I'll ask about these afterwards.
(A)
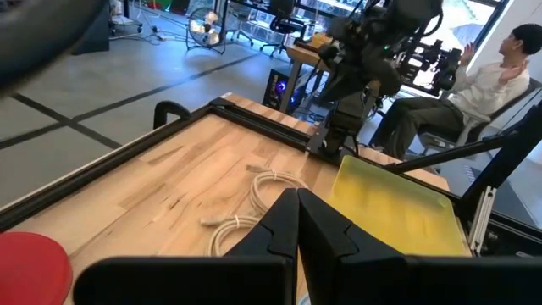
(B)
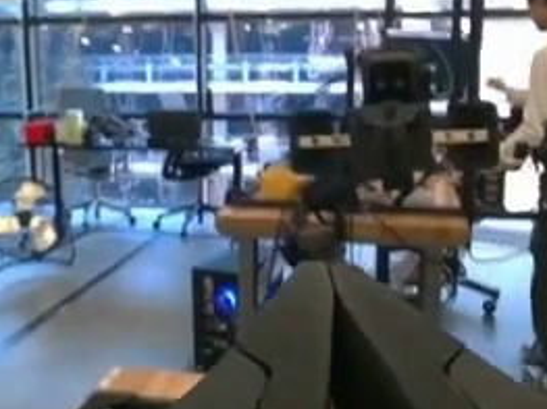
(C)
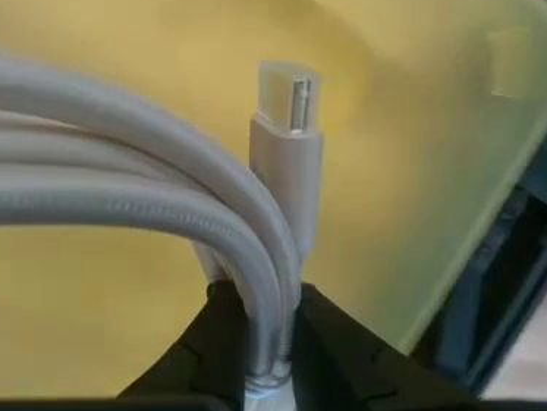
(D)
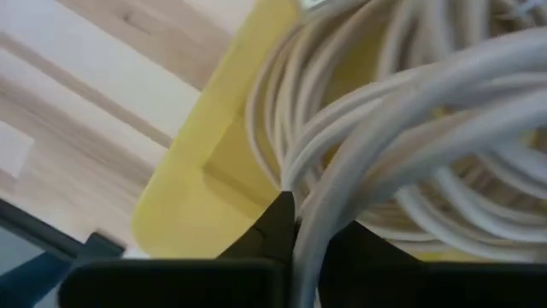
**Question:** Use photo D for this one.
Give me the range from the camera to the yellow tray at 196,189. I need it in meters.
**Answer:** It's roughly 0.19 m from the lens.

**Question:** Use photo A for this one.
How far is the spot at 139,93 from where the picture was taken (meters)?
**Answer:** 2.62 m or so.

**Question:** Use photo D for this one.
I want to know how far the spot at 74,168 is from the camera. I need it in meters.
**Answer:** About 0.19 m from the camera.

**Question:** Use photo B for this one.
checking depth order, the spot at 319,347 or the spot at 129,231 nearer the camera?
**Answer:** The spot at 319,347.

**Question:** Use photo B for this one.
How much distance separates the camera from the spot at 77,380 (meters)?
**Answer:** Estimated at 2.90 m.

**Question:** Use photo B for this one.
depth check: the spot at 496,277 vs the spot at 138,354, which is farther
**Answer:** I'd go with the spot at 496,277.

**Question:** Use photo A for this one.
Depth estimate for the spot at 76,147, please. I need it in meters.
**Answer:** The spot at 76,147 sits about 1.78 m away.

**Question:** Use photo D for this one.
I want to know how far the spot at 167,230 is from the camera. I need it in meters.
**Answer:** The camera is 0.20 m from the spot at 167,230.

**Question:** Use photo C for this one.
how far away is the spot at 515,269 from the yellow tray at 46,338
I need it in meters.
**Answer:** They're about 0.21 m apart.

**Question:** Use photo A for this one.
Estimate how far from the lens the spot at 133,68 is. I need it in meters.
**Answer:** Depth: 3.09 m.

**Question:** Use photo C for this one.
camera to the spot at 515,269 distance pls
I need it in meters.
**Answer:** About 0.23 m.

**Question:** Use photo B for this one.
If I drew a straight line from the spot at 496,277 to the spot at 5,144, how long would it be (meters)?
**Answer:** Best guess: 3.91 m.

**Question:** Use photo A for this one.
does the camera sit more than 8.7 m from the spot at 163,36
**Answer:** no

